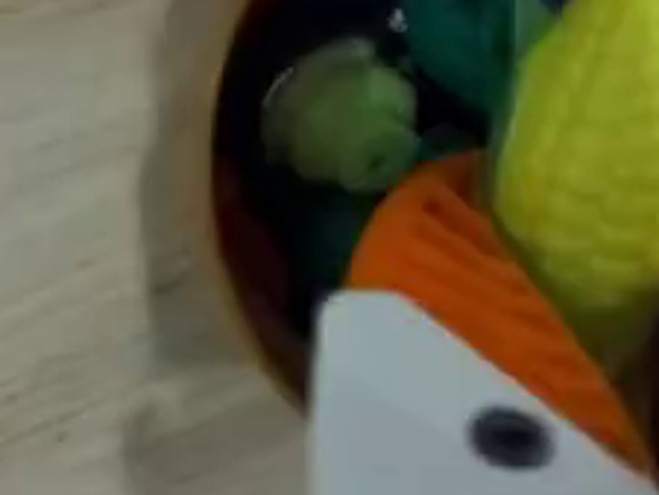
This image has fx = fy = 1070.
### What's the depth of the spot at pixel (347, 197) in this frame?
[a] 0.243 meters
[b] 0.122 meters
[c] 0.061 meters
[a] 0.243 meters

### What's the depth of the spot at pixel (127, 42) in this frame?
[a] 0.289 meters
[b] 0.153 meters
[a] 0.289 meters

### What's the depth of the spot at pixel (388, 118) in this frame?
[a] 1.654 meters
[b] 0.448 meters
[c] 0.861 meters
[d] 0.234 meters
[d] 0.234 meters

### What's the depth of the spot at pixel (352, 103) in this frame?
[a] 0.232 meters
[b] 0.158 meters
[a] 0.232 meters

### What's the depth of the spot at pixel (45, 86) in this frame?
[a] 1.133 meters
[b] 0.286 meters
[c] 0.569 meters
[b] 0.286 meters

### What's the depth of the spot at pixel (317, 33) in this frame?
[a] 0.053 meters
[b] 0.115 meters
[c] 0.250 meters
[c] 0.250 meters

